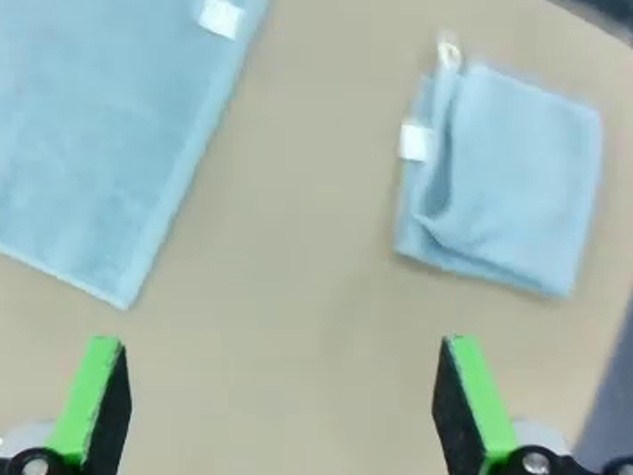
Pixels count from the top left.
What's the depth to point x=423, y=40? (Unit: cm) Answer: Roughly 58.5 centimeters from the viewpoint.
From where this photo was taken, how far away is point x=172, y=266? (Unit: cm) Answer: I'd estimate 55.2 centimeters.
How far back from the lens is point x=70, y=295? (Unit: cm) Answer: The depth is 54.0 centimeters.
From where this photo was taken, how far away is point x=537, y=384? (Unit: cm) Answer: 59.0 centimeters from the camera.
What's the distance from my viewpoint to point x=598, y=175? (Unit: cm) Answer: Close to 57.7 centimeters.
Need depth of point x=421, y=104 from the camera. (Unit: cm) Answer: It's about 58.1 centimeters away.
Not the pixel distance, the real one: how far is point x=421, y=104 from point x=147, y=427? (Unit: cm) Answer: roughly 38.3 centimeters
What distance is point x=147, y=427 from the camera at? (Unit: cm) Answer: It's about 54.6 centimeters away.
